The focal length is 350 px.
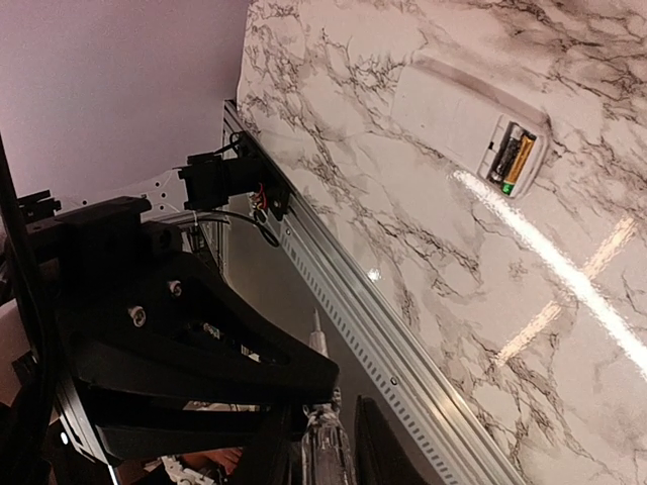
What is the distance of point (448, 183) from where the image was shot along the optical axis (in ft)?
0.877

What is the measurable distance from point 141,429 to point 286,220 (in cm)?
46.5

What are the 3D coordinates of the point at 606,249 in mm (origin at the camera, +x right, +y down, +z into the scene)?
(179, 5, 163)

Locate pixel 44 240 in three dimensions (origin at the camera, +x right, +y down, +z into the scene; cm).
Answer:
(-8.2, 0.0, 8.4)

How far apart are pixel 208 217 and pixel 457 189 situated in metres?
0.703

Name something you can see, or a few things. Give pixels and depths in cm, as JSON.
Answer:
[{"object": "batteries", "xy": [511, 156], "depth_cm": 20.0}]

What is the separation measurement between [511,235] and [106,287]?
0.808 ft

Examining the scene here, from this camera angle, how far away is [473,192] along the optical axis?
247mm

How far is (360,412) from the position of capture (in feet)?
0.279

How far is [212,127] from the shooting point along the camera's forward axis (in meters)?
0.712

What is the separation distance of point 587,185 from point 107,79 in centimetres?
69.6

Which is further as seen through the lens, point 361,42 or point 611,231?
point 361,42

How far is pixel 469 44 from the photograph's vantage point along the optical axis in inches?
8.30

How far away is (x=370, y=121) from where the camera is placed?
12.97 inches

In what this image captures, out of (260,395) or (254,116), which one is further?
(254,116)

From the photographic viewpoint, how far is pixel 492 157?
0.689 ft

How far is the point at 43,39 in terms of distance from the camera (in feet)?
1.296

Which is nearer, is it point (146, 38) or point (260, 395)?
point (260, 395)
